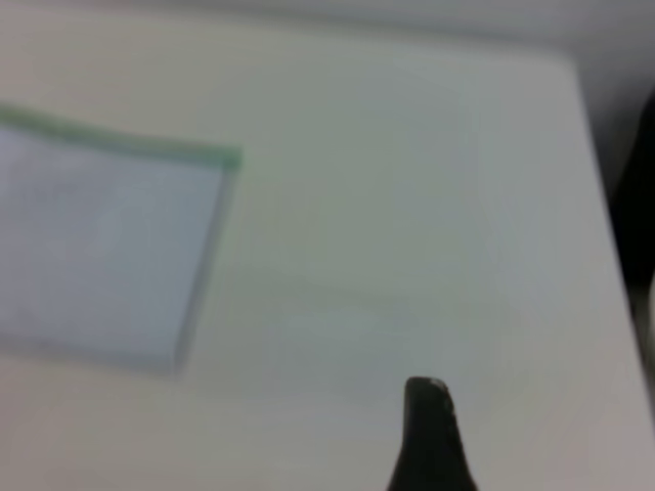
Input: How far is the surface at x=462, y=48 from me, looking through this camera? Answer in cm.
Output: 75.5 centimeters from the camera.
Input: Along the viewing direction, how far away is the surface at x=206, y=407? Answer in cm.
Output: I'd say 49.0 centimeters.
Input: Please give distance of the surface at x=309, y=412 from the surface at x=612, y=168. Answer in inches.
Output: Roughly 26.3 inches in a straight line.
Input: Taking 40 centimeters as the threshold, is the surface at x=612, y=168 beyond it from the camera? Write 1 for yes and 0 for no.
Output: 1
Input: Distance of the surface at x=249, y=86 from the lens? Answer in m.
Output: I'd say 0.693 meters.
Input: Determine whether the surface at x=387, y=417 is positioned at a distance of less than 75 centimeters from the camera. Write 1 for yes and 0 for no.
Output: 1
